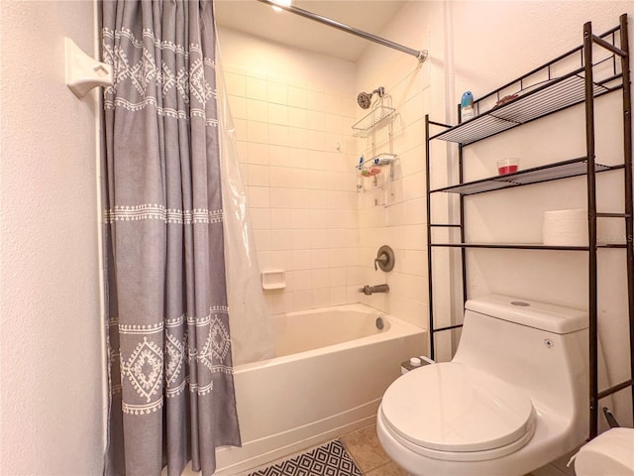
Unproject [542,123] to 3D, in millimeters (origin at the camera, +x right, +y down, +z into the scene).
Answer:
(891, -452, 1031)

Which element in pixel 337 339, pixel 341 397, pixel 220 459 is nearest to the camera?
pixel 220 459

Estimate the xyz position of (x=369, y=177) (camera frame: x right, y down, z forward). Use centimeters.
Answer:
(41, -47, 203)

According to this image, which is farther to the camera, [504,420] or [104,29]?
[104,29]

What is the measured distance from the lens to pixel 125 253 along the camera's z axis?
936 mm

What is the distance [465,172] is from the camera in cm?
134

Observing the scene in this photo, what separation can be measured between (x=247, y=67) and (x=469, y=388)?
7.21 feet

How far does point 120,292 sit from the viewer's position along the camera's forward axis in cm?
93

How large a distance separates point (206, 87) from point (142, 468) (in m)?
1.44

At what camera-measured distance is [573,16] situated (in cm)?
92

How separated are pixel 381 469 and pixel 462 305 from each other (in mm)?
858

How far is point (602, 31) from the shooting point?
858 mm

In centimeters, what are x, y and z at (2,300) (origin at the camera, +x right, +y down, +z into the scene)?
(-57, 11, 47)

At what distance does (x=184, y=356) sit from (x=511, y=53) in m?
1.87

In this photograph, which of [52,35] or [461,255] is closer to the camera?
[52,35]

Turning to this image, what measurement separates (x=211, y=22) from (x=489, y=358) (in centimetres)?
183

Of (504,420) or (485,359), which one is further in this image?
(485,359)

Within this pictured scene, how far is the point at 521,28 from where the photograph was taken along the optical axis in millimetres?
1077

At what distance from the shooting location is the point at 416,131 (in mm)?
1570

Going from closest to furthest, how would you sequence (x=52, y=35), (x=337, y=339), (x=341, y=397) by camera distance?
(x=52, y=35)
(x=341, y=397)
(x=337, y=339)

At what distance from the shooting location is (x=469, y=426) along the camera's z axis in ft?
2.42

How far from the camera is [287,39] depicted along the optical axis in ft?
6.22

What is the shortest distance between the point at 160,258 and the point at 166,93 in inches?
25.2
